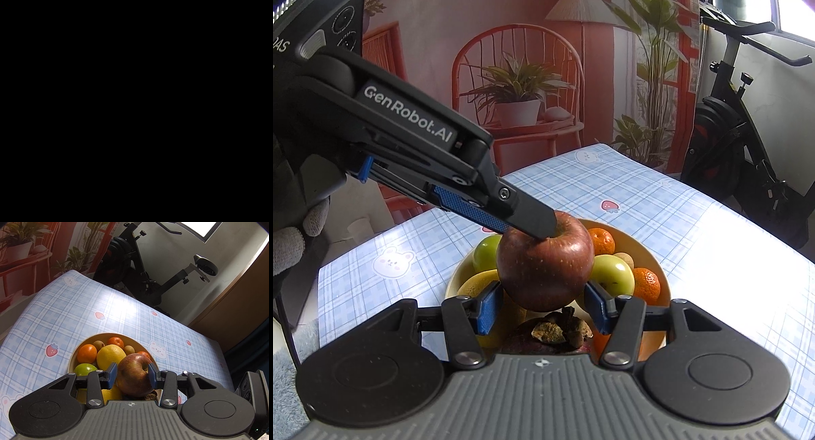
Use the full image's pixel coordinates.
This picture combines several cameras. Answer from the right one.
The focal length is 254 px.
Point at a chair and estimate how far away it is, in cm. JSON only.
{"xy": [532, 131], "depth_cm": 77.2}
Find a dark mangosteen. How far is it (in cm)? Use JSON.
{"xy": [551, 338], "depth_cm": 12.1}
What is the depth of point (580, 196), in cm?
36.4
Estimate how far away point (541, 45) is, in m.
0.61
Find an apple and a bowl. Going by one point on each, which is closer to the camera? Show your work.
Apple: at (544, 267), depth ~ 11.8 cm
Bowl: at (652, 260), depth ~ 21.9 cm
Depths: 11.8 < 21.9
Closer to the camera: apple
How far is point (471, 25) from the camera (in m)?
0.53
